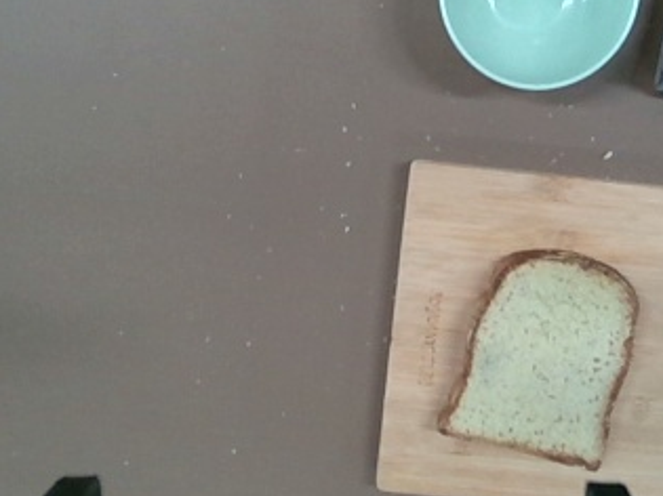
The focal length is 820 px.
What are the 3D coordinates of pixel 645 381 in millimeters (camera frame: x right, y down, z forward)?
(218, 93, 554)

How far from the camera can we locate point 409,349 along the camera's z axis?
1.850 ft

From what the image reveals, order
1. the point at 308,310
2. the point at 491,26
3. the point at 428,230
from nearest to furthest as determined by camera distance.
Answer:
the point at 491,26, the point at 428,230, the point at 308,310

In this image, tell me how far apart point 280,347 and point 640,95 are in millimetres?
303

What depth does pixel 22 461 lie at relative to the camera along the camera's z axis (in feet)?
2.05

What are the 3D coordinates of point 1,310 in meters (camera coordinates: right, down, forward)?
(-0.232, 0.043, 0.600)

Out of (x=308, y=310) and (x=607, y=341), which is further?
(x=308, y=310)

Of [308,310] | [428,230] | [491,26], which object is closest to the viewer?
[491,26]

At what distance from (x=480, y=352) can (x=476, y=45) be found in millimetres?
201

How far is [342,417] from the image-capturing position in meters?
0.59

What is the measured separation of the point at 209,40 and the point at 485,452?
0.34m

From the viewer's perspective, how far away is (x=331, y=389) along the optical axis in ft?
1.94

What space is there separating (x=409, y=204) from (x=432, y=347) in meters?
0.10

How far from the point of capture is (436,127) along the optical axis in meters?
0.54

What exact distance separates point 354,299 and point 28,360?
9.39 inches

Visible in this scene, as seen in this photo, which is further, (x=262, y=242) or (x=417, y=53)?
(x=262, y=242)

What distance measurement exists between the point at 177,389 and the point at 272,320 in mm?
87

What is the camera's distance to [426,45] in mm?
529

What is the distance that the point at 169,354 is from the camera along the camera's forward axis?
1.953 ft

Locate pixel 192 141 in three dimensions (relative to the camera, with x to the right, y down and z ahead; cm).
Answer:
(-9.3, -7.2, 55.9)

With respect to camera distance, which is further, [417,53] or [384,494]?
[384,494]

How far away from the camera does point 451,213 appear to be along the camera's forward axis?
53.9 cm

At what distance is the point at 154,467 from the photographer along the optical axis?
0.62 meters
